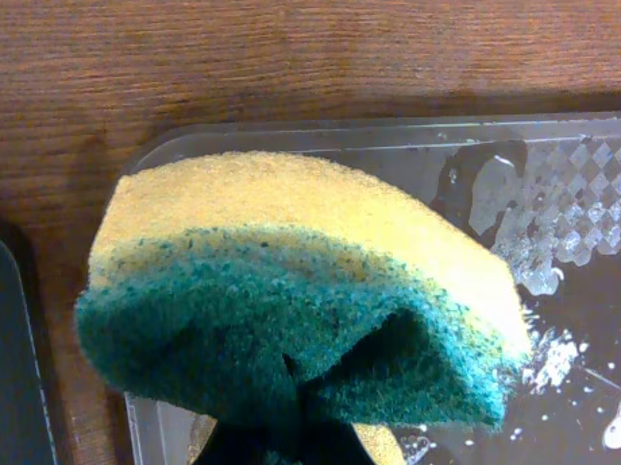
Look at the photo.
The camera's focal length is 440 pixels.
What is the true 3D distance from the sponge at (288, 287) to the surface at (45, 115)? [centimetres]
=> 17.7 centimetres
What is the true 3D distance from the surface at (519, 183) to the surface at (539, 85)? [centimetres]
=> 5.7 centimetres
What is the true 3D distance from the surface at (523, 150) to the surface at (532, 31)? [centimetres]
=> 6.6 centimetres
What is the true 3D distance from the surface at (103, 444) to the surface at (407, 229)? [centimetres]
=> 22.5 centimetres
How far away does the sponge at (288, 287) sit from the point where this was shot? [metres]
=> 0.066 metres
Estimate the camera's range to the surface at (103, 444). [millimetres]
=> 223 millimetres
